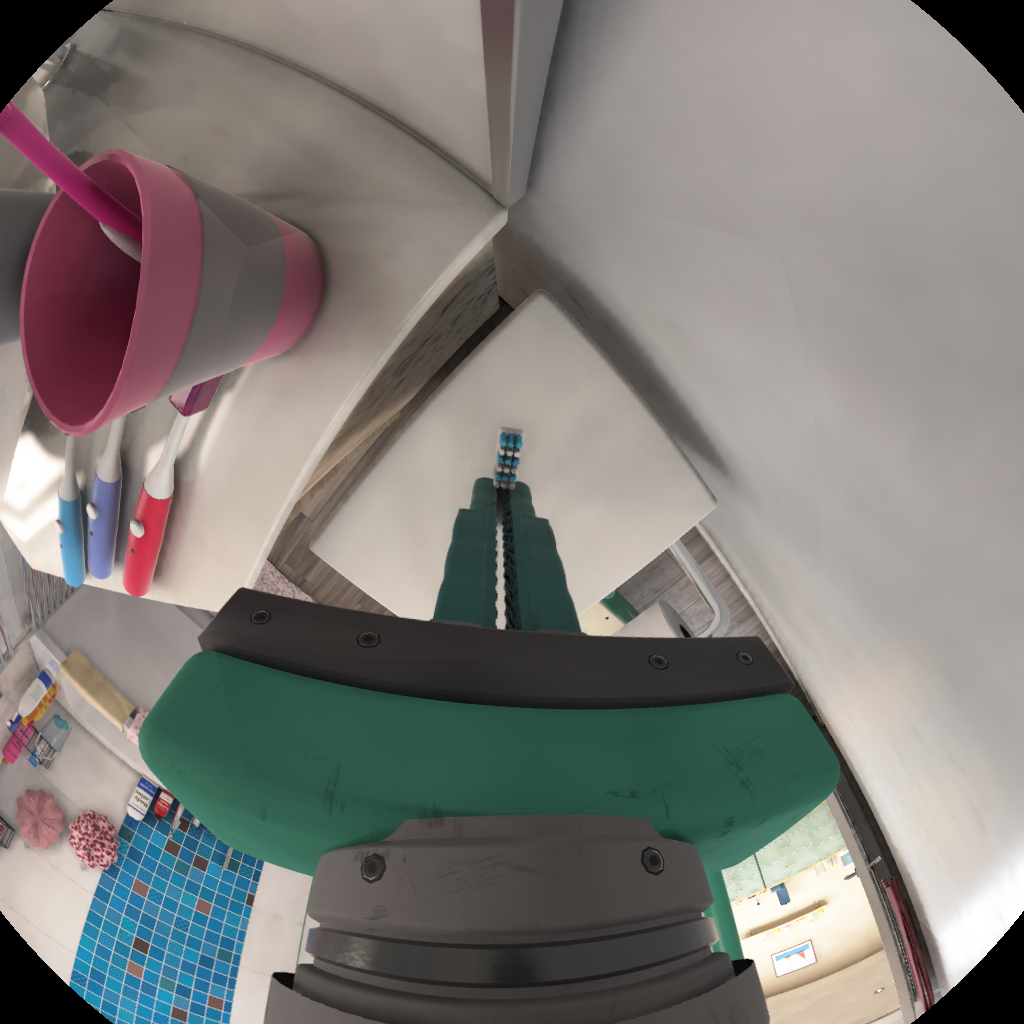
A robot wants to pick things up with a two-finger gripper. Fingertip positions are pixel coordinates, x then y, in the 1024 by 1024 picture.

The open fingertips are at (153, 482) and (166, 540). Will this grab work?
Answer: No

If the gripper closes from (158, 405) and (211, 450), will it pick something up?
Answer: No

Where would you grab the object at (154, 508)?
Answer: [[136, 495], [183, 538]]

